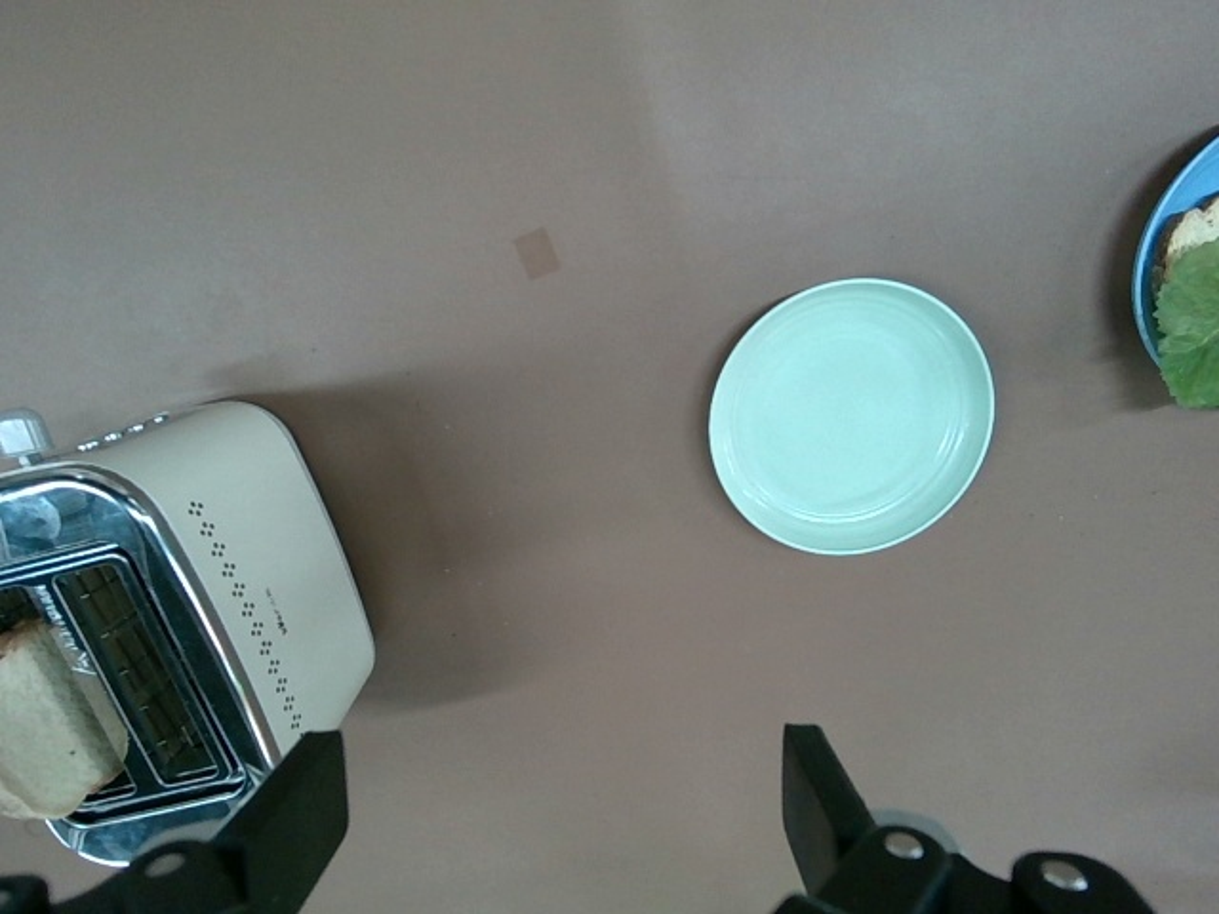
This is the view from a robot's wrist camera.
[request] relative to the pale mint-green plate seen at 852,404, is the toaster left or right in the picture?
[reply] left
[request] in the photo, does the pale mint-green plate seen at 852,404 have to go down or up to get to the toaster?
[reply] down
[request] If the fingers spread to 0.4 metres, is the pale mint-green plate seen at 852,404 narrow enough for them?
[reply] yes
[request] Using the slice as the origin, is the toaster up or down along the image's vertical axis?
[reply] up
[request] In the picture, is the pale mint-green plate seen at 852,404 further left or further right than the slice?
[reply] right
